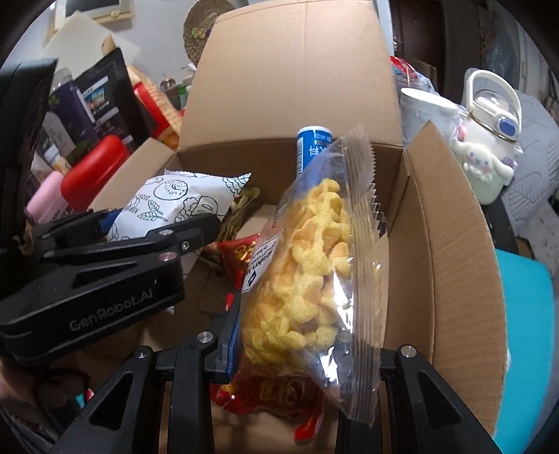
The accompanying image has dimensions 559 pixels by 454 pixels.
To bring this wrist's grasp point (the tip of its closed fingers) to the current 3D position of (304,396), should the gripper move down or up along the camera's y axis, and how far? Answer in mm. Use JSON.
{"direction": "down", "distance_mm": 59}

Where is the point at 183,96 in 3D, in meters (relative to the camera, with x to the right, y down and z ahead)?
(-0.227, -0.354, 0.416)

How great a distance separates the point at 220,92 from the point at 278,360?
242 millimetres

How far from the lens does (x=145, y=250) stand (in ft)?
0.27

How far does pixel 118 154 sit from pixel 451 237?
0.933 feet

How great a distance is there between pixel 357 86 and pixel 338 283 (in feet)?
0.58

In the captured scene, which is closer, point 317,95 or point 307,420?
point 307,420

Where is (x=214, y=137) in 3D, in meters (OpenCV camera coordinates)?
(-0.060, -0.102, 0.194)

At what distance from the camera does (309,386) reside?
106 millimetres

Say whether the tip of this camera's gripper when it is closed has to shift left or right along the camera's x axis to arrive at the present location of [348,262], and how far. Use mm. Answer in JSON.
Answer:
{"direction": "right", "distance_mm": 24}

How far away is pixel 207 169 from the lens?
0.734 ft

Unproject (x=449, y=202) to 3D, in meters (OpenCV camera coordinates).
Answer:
(0.088, -0.018, 0.081)

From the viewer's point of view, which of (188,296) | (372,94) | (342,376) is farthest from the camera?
(188,296)

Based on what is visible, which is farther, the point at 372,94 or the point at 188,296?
the point at 188,296

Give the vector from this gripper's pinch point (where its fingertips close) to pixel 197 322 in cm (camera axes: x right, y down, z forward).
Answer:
(-7.3, 4.2, 5.2)

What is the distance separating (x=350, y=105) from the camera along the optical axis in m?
0.15

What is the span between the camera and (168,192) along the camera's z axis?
0.12m

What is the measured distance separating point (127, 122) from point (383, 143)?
29.7cm

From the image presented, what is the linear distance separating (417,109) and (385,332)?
0.765 feet

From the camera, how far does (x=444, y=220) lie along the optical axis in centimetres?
8.3

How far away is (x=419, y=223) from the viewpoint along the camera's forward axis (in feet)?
0.37

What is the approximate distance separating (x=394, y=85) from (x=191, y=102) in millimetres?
215

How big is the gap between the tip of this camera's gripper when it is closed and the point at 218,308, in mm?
82

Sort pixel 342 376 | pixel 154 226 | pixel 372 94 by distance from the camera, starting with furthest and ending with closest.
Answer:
pixel 372 94
pixel 154 226
pixel 342 376

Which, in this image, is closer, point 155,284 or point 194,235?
point 155,284

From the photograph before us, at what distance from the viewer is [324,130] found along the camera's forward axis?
5.58 inches

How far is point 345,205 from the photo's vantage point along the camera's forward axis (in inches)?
3.24
